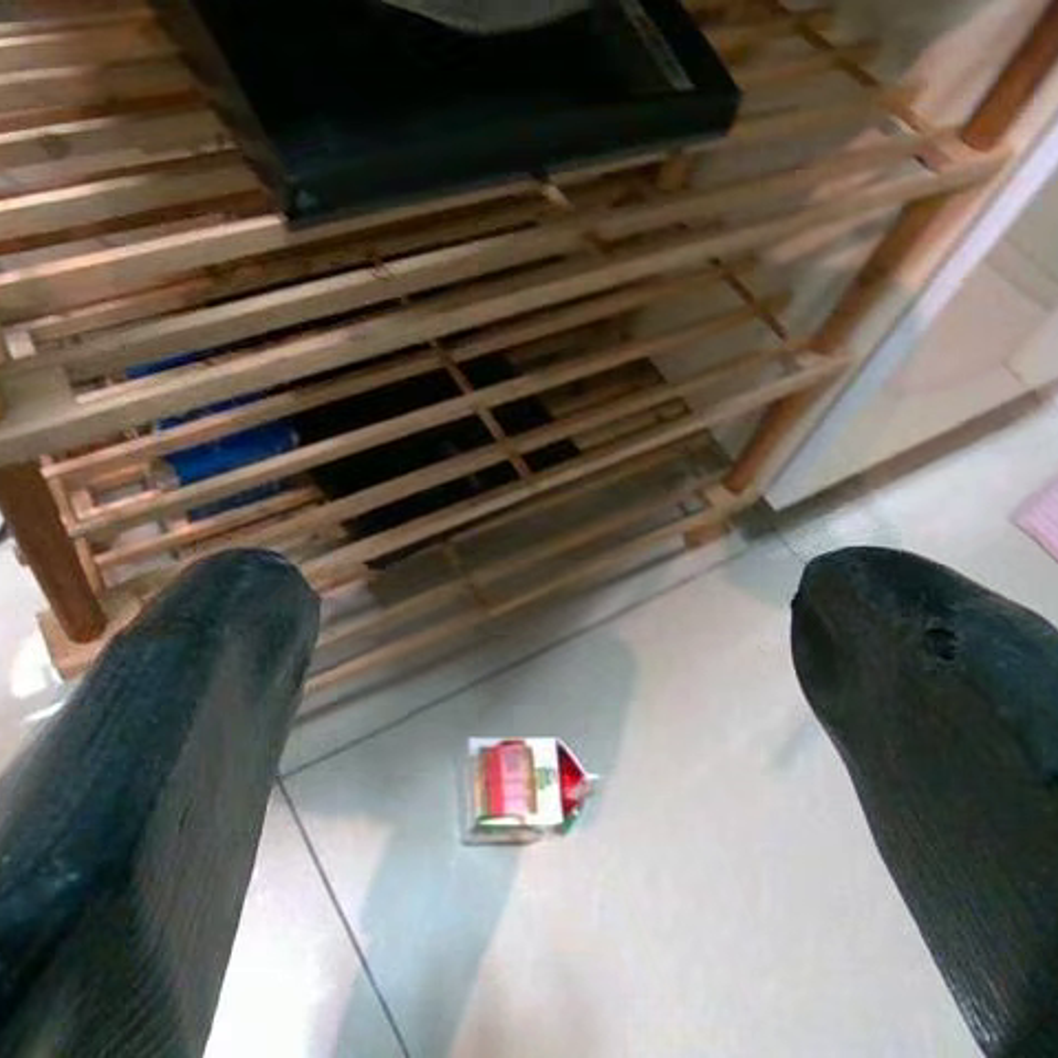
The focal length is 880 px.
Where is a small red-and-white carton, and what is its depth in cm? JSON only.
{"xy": [523, 792], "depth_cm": 69.3}
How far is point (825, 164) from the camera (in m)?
0.52
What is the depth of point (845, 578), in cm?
9.0
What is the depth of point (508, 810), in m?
0.69
